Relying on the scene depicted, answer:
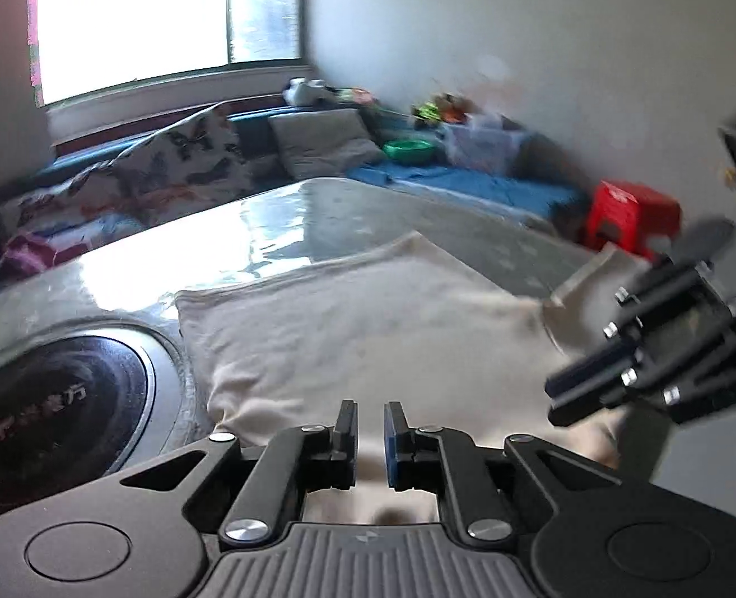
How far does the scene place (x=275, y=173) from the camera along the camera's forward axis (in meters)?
2.09

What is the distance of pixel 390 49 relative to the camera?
2322 millimetres

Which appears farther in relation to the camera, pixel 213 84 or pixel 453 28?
pixel 213 84

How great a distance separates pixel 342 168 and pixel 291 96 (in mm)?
621

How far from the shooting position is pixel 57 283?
0.44 meters

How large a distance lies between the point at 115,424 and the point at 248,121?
80.31 inches

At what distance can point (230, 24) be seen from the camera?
7.696 feet

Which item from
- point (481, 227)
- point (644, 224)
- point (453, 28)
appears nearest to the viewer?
point (481, 227)

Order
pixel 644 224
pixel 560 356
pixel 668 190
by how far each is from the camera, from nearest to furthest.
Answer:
pixel 560 356, pixel 644 224, pixel 668 190

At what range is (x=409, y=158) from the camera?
210.2cm

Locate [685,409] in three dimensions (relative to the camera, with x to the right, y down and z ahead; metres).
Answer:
(0.119, 0.040, 0.118)

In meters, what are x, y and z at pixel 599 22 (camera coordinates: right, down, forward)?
(1.090, -1.316, 1.413)

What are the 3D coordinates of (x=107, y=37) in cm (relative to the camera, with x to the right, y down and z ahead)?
(-161.0, -163.5, 181.7)

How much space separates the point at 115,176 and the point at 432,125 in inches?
65.99

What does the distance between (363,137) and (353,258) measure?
2.07 meters

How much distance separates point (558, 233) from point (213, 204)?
148.6 centimetres

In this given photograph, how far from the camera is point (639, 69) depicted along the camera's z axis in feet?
4.55

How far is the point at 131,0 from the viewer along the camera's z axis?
179.3 cm

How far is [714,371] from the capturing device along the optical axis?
114mm

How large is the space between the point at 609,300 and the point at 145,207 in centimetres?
176.0

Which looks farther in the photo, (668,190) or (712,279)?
(668,190)

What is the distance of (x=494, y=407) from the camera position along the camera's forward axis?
24.2 cm
